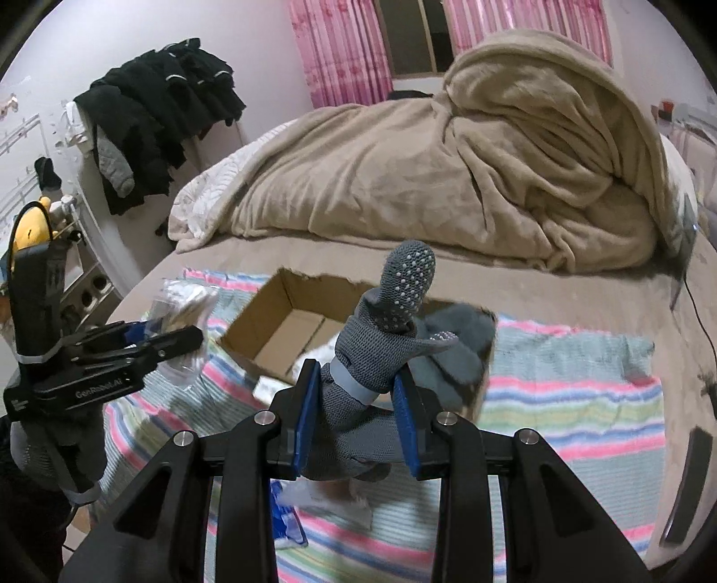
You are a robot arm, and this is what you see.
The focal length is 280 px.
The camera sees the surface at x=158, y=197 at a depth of 143 centimetres.
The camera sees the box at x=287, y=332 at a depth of 34 centimetres.
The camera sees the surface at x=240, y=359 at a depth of 26 centimetres.
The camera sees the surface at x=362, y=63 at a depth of 199 centimetres.
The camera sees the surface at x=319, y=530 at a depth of 18 centimetres.
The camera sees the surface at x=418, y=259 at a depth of 10 centimetres.
